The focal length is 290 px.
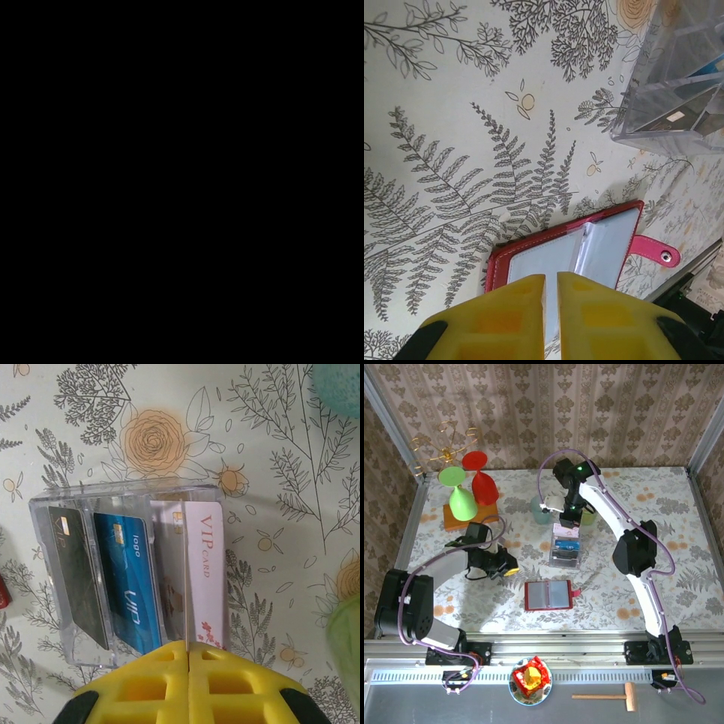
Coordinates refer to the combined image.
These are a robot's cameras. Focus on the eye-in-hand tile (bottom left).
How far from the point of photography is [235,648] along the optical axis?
0.221 meters

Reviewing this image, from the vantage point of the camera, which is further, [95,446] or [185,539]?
[95,446]

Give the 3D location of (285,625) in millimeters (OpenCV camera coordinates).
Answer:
(77, 60, 213)

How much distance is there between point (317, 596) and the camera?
0.673 ft

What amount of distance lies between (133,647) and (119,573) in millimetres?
49

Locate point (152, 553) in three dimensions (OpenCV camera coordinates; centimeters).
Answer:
(-1.4, 0.5, 14.5)

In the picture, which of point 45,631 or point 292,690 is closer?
point 292,690

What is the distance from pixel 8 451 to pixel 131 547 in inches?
4.54

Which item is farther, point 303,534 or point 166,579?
point 303,534

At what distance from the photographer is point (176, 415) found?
0.591 feet

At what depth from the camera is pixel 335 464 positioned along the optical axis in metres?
0.181

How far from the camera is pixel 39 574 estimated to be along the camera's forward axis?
0.217m

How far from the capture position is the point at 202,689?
0.063 m

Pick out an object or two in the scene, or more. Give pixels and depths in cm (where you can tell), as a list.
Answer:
- dark card [78,573]: 17.7 cm
- pink card [204,578]
- blue card [130,581]: 16.5 cm

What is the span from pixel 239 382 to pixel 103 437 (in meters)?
0.090

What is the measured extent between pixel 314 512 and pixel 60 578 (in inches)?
6.78

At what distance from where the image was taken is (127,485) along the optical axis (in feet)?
0.600

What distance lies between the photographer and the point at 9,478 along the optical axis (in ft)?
0.652
